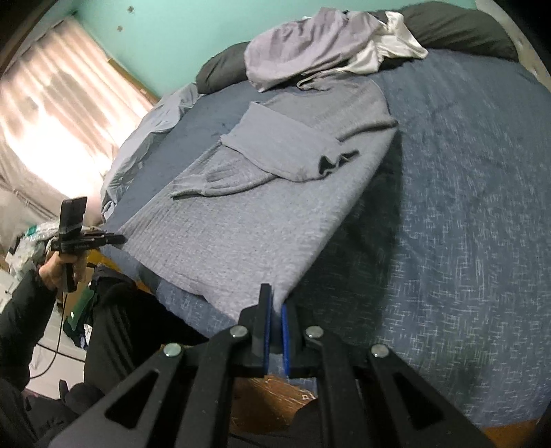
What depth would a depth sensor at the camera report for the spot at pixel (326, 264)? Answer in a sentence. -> From the viewpoint of this photo, the spot at pixel (326, 264) is 27.1 centimeters away.
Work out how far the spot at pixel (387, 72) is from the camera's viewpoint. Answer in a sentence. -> The camera sees the spot at pixel (387, 72) at a depth of 45.4 centimeters.
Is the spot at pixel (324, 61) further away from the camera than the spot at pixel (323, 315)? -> Yes
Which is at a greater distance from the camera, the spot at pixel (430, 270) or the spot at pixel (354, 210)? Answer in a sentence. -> Between the spot at pixel (430, 270) and the spot at pixel (354, 210), the one lying at greater depth is the spot at pixel (354, 210).
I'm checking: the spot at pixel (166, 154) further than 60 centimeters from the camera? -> Yes
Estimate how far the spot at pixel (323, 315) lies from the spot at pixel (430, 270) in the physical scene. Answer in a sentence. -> In the real scene, the spot at pixel (430, 270) and the spot at pixel (323, 315) are separated by 14.2 centimeters, point to point.
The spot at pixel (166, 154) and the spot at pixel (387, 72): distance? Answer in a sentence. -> The estimated distance from the spot at pixel (387, 72) to the spot at pixel (166, 154) is 100.5 centimeters.
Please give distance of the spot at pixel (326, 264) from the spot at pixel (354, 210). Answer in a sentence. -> The Euclidean distance from the spot at pixel (326, 264) to the spot at pixel (354, 210) measures 9.3 centimeters.
